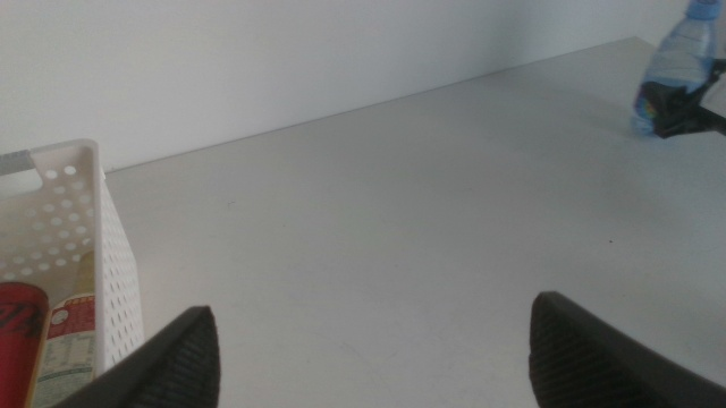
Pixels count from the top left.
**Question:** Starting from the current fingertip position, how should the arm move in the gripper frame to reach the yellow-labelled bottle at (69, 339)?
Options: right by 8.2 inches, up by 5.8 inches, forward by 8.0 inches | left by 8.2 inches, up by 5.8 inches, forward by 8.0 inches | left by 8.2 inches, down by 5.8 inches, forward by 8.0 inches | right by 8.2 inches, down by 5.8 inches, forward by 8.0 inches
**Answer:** left by 8.2 inches, down by 5.8 inches, forward by 8.0 inches

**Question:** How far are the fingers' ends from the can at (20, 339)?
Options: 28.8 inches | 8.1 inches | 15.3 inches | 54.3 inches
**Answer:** 15.3 inches

